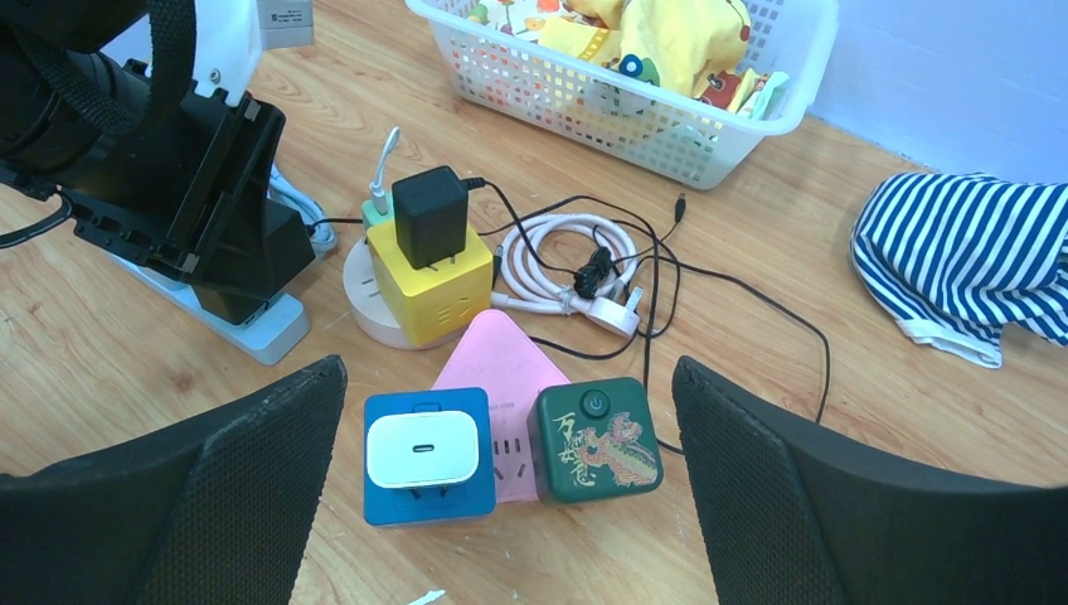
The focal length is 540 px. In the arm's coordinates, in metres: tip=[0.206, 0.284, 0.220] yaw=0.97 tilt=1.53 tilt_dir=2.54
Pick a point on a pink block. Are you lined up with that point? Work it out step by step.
Pink block: at (499, 362)
Spot straight below the gripper: (497, 507)
Error right in the image ~ -0.002 m
Error up in the image ~ 0.098 m
Image right, in the arm's axes = (cos(yaw), sin(yaw)) = (cos(0.97), sin(0.97)) = (0.565, 0.825)
Image up, in the arm's axes = (-sin(yaw), cos(yaw)) = (-0.825, 0.565)
Move = error right * image right + error up * image up = -0.002 * (0.565, 0.825) + 0.098 * (-0.825, 0.565) = (-0.082, 0.054) m
Target = tip + move = (0.206, 0.284) + (-0.082, 0.054) = (0.124, 0.338) m
Length of the move = sqrt((-0.082)**2 + 0.054**2) = 0.098 m
Lined up (within 0.02 m)? 0.098 >= 0.02, so no
